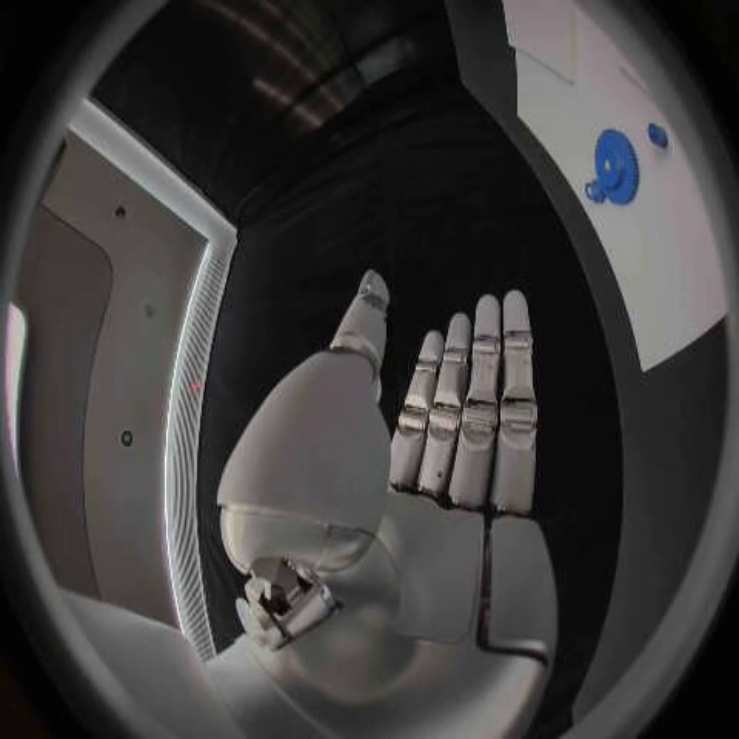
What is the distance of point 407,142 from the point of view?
78.9cm

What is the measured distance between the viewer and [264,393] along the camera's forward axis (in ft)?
2.785

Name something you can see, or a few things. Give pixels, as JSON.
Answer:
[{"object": "board", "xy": [647, 231]}]

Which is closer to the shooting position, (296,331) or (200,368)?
(296,331)

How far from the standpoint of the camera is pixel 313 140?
0.916 m

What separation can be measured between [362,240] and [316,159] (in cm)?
73.3

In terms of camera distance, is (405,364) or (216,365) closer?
(405,364)

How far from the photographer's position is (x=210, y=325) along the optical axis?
119.9 cm

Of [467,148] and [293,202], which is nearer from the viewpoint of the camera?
[467,148]

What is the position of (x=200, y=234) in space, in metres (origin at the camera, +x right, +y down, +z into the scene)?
(-1.269, -0.802, 1.108)

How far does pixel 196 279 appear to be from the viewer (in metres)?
1.109

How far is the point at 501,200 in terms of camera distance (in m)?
0.560

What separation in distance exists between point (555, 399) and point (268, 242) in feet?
4.827

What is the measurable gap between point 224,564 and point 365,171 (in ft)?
6.037

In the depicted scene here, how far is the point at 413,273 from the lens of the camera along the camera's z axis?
0.656m

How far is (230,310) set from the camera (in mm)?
1153

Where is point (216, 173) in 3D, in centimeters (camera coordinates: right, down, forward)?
(-109.5, -110.6, 96.5)

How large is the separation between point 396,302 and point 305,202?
2.740ft
